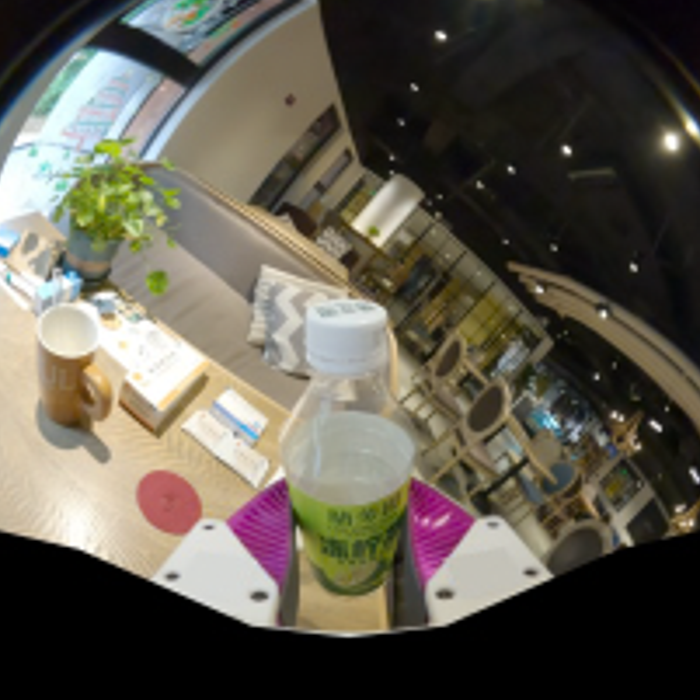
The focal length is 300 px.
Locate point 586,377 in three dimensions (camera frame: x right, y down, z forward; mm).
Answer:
(4818, 515, 4752)

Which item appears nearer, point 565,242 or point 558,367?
point 565,242

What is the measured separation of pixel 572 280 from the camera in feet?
11.464

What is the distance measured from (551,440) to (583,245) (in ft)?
8.397

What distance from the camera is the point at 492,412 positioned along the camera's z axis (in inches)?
83.29

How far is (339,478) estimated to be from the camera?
9.5 cm

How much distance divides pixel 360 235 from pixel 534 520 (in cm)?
482.8

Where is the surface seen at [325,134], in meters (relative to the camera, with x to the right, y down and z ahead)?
(-0.347, -3.101, 3.533)

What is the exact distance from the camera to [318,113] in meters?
2.644

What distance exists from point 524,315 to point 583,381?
1.912 m

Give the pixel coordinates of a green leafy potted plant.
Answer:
(113, 203)

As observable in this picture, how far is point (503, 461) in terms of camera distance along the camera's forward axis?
3601 millimetres

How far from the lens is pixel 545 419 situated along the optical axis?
5088mm

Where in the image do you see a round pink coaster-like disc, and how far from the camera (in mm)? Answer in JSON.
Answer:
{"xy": [172, 503], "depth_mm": 294}

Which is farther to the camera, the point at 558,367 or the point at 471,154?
the point at 558,367

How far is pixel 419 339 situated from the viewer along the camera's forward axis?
6.087 meters

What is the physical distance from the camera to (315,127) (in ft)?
10.258

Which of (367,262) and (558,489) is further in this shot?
(367,262)

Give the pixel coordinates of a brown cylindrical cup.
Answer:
(71, 356)

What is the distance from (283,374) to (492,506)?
2.758 meters

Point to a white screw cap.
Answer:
(350, 339)
